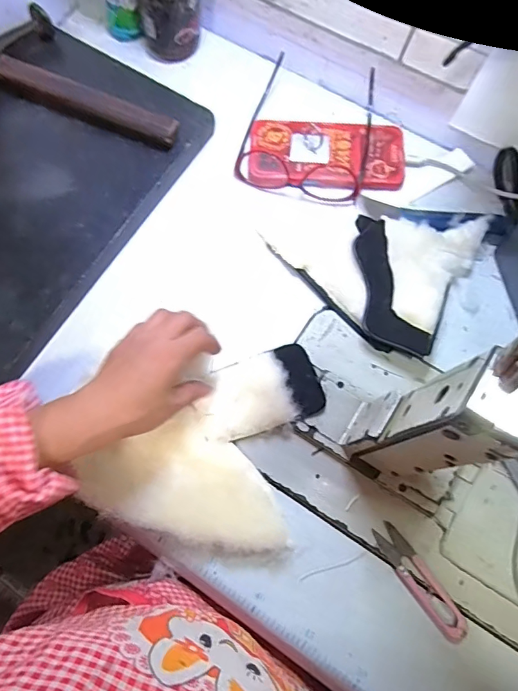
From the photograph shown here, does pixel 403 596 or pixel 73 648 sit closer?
pixel 73 648

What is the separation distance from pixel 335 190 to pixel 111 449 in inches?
13.74

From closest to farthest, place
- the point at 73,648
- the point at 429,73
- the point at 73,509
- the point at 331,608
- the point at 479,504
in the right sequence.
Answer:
the point at 73,648
the point at 331,608
the point at 479,504
the point at 429,73
the point at 73,509

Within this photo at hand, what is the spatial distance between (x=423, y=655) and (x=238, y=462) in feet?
0.71

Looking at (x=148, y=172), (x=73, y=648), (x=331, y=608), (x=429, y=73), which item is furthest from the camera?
(x=429, y=73)

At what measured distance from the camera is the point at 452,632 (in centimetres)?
35.9

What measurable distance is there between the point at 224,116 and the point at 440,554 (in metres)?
0.49

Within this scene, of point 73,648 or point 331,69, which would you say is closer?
point 73,648

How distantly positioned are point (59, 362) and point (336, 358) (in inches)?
10.69

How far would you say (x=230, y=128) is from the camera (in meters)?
0.51

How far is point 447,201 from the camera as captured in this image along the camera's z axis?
1.686 ft

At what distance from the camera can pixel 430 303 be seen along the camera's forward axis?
44.0 centimetres

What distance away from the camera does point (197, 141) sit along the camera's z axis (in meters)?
0.49

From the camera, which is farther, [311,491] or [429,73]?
[429,73]

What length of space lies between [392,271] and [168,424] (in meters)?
0.26

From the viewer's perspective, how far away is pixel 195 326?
1.163 feet

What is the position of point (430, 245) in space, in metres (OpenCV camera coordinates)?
(0.154, -0.089, 0.457)

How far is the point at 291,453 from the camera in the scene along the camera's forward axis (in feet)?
1.31

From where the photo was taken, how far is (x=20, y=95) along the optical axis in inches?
18.12

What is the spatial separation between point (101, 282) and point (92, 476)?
0.20m

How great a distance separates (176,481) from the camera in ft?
1.18

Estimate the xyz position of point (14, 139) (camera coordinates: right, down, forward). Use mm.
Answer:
(-264, -216, 454)

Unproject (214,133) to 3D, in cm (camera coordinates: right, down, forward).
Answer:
(-5.7, -22.9, 51.0)
